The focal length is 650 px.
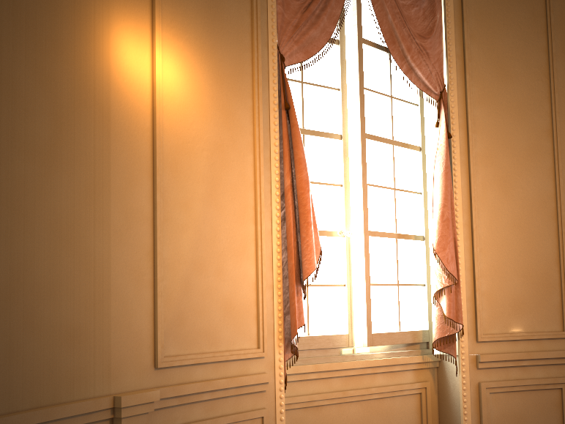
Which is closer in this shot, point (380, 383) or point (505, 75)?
point (380, 383)

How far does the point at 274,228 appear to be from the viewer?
11.5 ft

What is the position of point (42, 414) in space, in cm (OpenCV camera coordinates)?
(-82, 70, 227)

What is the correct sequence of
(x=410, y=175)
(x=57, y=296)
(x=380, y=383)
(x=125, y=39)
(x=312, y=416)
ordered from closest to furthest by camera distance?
1. (x=57, y=296)
2. (x=125, y=39)
3. (x=312, y=416)
4. (x=380, y=383)
5. (x=410, y=175)

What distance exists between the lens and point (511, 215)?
431cm

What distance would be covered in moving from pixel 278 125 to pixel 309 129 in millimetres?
459

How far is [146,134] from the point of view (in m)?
2.97

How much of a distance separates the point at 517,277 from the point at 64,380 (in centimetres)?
301

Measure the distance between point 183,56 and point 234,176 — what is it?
2.03 ft

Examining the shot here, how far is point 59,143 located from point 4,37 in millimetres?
399

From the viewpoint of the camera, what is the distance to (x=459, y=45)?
174 inches

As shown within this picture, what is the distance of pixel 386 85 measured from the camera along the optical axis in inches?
171

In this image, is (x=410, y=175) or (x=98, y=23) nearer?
(x=98, y=23)

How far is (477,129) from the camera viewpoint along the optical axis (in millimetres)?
4352

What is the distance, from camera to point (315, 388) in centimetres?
381

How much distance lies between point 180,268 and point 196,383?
0.53 metres

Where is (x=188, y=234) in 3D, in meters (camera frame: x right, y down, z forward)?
(-0.44, 0.11, 3.10)

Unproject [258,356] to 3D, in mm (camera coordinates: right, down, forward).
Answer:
(-122, 738, 3301)

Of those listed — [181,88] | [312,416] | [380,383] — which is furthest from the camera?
[380,383]

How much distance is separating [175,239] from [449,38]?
8.11ft

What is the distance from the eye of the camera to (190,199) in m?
3.14

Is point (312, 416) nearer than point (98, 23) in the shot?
No

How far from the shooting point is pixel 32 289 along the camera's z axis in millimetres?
2353
